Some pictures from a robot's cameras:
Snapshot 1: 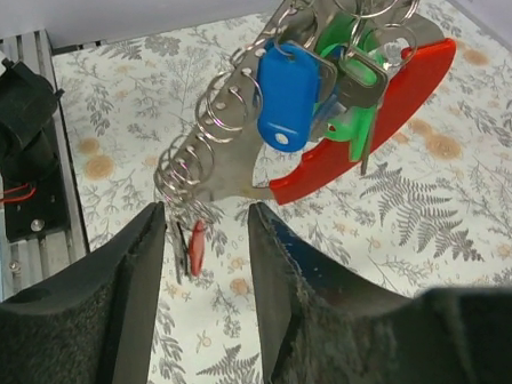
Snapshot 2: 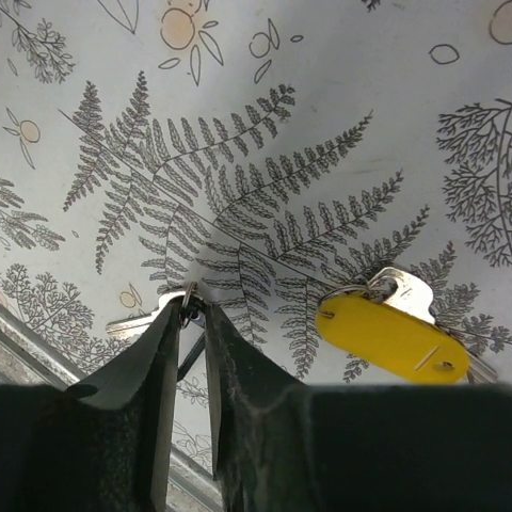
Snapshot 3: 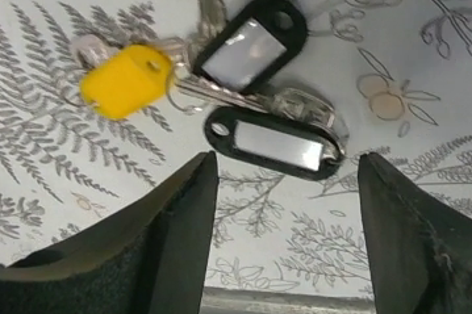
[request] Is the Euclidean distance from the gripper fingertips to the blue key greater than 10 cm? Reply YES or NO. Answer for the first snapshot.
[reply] NO
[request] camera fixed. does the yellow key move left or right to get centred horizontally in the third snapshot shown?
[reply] Right
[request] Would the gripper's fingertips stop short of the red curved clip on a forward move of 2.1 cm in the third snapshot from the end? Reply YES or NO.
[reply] YES
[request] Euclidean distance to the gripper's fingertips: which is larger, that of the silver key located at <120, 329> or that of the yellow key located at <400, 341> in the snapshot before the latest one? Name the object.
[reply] The yellow key
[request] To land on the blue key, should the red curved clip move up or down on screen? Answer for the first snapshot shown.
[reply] Up
